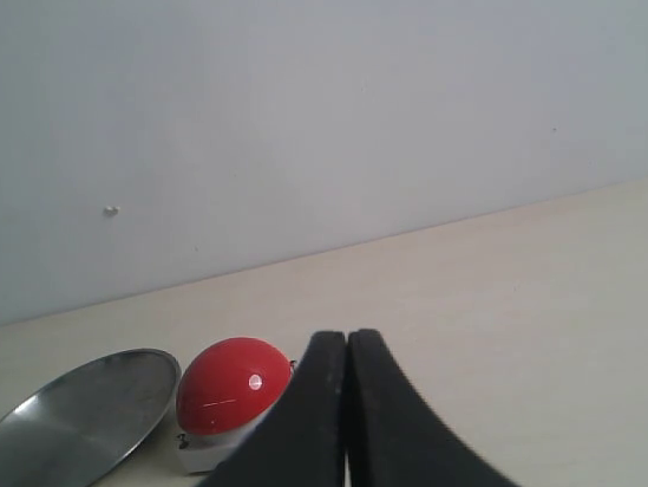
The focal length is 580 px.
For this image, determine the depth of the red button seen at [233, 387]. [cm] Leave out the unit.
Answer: 43.8
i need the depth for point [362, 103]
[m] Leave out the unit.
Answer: 0.631
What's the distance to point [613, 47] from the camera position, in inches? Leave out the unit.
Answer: 22.2
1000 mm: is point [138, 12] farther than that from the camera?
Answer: no
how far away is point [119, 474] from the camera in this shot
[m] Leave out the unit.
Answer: 0.481
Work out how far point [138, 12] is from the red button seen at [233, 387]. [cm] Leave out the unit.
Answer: 41.9
